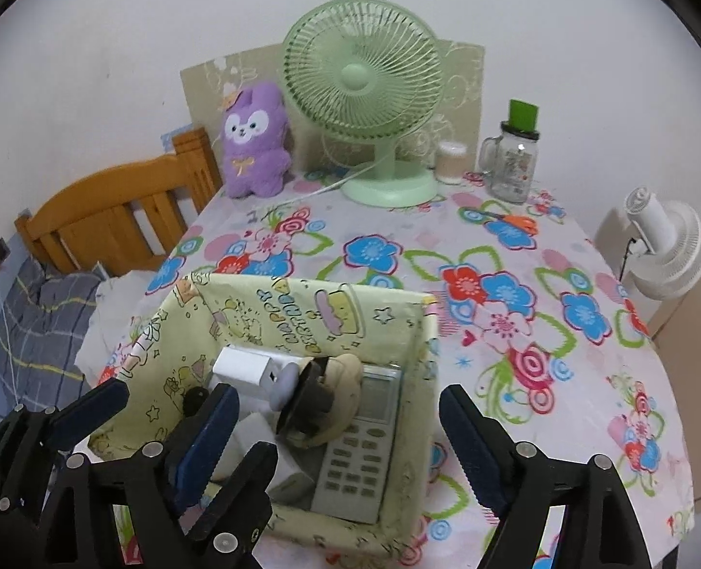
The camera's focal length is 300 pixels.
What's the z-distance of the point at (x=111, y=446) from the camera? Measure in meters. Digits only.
0.119

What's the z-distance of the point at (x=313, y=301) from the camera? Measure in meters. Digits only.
0.206

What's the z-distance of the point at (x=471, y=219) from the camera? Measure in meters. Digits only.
0.432

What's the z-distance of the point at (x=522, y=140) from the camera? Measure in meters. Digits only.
0.395

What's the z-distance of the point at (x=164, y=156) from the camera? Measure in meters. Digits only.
0.524

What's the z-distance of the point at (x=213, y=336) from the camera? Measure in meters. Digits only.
0.245

